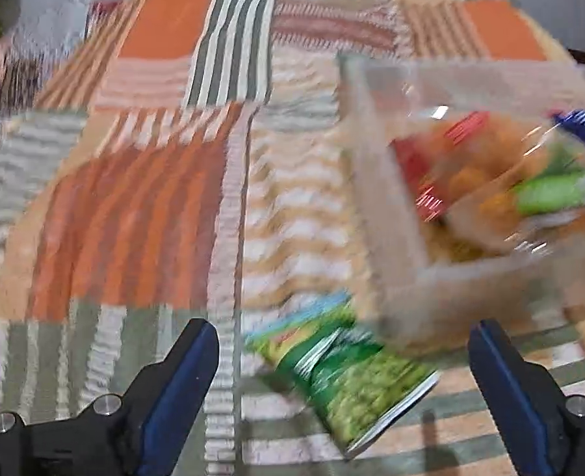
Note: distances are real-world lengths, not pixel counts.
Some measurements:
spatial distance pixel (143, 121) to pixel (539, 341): 44.3 cm.
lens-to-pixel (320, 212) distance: 24.7 cm.
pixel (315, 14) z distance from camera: 50.5 cm.
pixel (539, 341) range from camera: 17.9 cm.
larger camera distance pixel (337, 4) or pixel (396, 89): Pixel (337, 4).
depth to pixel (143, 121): 43.5 cm.
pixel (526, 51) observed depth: 48.1 cm.
